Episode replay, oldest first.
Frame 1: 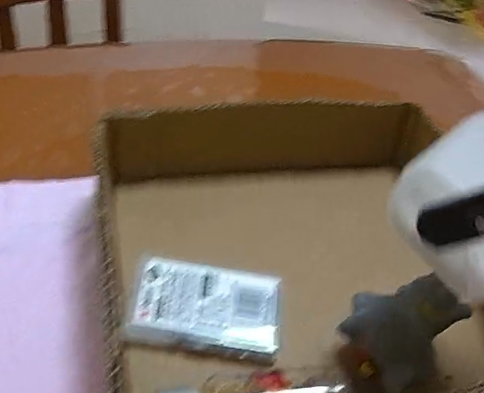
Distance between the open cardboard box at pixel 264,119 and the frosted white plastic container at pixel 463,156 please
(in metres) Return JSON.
{"result_m": 0.200}

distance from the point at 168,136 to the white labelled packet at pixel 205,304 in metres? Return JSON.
{"result_m": 0.140}

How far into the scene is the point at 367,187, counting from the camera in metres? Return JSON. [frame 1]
{"result_m": 0.438}

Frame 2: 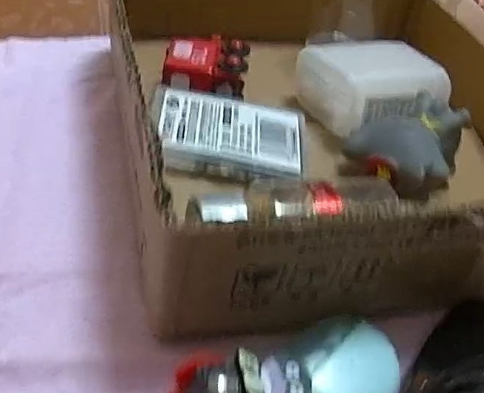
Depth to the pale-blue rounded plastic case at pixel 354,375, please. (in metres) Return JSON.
{"result_m": 0.217}

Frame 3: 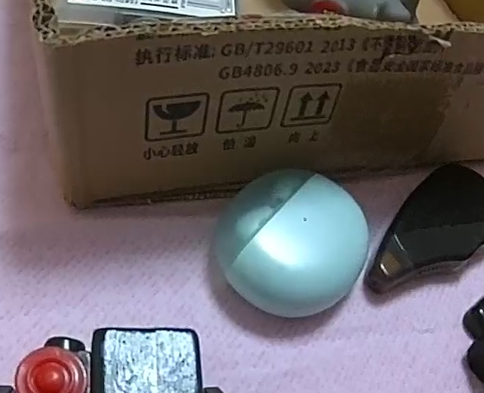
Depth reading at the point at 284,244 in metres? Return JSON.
{"result_m": 0.179}

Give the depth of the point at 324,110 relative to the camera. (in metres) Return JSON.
{"result_m": 0.195}

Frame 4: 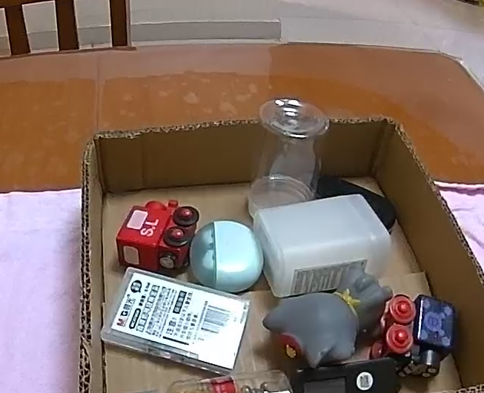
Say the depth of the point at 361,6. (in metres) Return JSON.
{"result_m": 2.702}

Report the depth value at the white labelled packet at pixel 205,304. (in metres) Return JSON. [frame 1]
{"result_m": 0.307}

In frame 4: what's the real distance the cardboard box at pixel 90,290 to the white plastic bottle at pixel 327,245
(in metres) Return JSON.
{"result_m": 0.157}

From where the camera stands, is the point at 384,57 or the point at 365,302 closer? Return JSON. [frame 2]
{"result": "point at 365,302"}

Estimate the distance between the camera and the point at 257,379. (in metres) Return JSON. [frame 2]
{"result_m": 0.176}

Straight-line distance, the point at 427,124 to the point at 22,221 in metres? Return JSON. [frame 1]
{"result_m": 0.317}

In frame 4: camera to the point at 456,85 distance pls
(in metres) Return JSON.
{"result_m": 0.669}

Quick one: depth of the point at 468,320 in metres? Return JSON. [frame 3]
{"result_m": 0.200}

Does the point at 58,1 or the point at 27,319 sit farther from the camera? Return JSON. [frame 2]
{"result": "point at 58,1"}

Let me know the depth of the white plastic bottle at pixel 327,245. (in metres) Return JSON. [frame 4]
{"result_m": 0.363}

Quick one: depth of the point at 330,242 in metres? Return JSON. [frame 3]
{"result_m": 0.184}

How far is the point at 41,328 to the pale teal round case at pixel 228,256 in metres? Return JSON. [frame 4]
{"result_m": 0.140}

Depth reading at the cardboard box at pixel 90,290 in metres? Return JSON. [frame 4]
{"result_m": 0.304}

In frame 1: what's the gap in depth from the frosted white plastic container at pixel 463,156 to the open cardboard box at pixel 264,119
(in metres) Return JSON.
{"result_m": 0.179}

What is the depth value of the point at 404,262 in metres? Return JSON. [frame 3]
{"result_m": 0.198}

